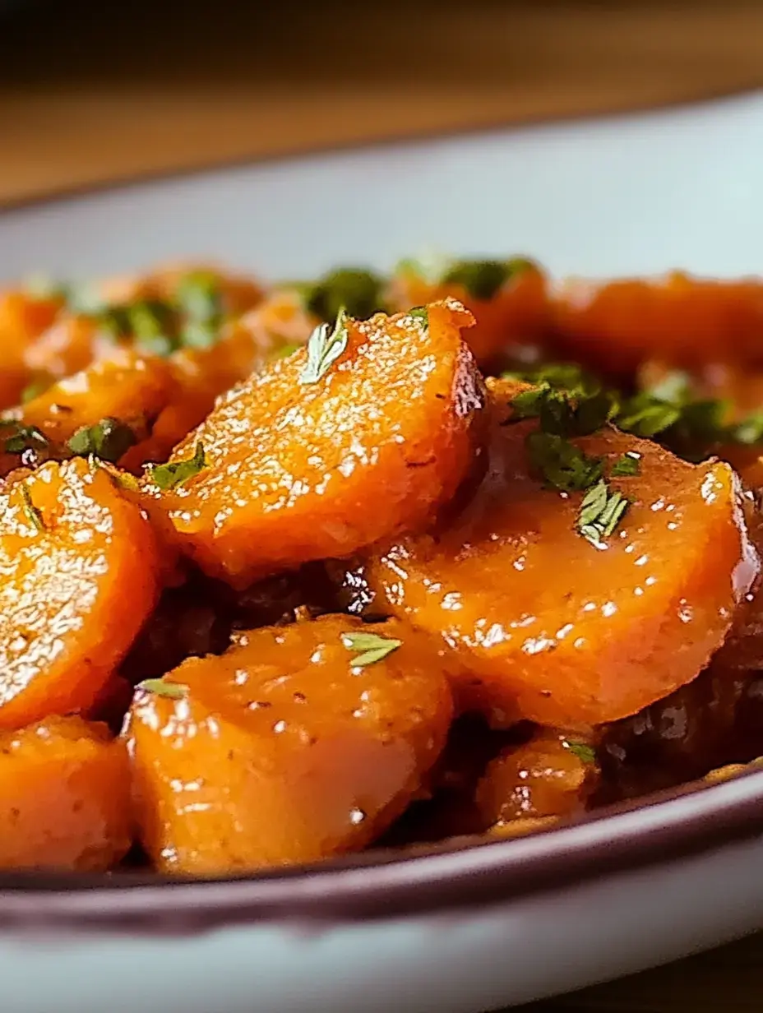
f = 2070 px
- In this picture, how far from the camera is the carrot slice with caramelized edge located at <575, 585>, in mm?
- Roughly 198 mm from the viewpoint.
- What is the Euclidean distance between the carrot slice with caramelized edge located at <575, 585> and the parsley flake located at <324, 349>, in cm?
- Somewhere around 3.7 cm.
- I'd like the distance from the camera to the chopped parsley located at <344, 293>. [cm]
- That's 28.8 cm.
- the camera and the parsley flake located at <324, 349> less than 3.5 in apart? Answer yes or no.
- No
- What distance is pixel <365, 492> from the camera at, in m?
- Approximately 0.200 m.
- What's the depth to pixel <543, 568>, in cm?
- Its depth is about 20.1 cm.
